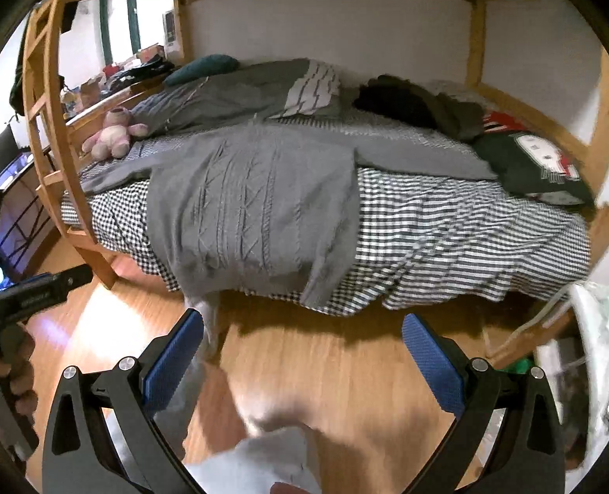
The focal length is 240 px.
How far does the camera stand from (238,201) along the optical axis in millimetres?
494

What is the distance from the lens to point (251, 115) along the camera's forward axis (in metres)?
0.816

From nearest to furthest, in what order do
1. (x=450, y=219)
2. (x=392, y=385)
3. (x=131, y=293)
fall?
(x=450, y=219) → (x=392, y=385) → (x=131, y=293)

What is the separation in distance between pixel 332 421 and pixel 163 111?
136.6 centimetres

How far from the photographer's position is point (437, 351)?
0.079m

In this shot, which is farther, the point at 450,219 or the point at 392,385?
the point at 392,385

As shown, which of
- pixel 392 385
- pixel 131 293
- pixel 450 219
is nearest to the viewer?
pixel 450 219

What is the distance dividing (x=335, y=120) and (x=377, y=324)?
735 millimetres

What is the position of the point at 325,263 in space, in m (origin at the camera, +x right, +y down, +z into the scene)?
(0.039, 0.030, 0.440)

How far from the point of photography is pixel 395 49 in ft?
3.301

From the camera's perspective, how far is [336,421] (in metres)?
0.549

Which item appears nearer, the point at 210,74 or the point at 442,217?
the point at 442,217

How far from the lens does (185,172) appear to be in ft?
1.757

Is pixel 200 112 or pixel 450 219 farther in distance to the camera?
pixel 200 112

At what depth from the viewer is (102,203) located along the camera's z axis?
0.537 metres

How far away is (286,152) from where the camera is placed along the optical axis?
0.542 m

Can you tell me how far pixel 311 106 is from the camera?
31.58 inches

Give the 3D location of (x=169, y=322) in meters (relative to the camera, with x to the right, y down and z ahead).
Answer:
(-0.511, 0.284, 0.783)

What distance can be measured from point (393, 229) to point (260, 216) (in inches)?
10.34

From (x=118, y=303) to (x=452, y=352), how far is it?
1192mm

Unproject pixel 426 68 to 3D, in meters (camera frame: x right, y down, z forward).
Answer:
(0.751, -1.098, 1.039)

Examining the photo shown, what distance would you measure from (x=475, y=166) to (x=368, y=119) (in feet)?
1.466

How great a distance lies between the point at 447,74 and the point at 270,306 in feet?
5.424
